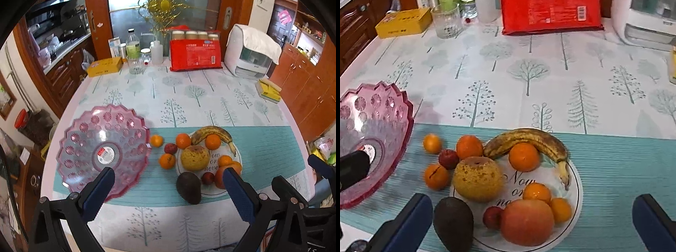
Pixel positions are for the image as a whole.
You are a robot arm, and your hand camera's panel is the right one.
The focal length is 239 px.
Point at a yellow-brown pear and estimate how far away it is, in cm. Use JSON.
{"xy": [479, 179], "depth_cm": 30.6}
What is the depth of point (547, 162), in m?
0.389
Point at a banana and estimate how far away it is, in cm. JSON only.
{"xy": [534, 135], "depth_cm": 38.5}
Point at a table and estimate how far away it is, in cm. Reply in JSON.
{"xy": [610, 99], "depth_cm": 48.3}
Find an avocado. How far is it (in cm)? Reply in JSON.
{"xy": [454, 226], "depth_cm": 27.4}
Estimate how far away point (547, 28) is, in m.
0.619
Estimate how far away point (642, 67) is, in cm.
56.0
